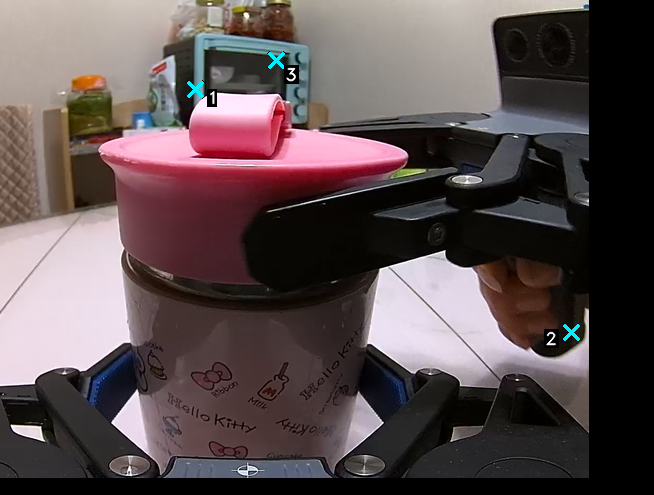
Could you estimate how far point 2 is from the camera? 0.16 m
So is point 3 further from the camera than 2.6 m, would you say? no
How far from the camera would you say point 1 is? 1.10 m
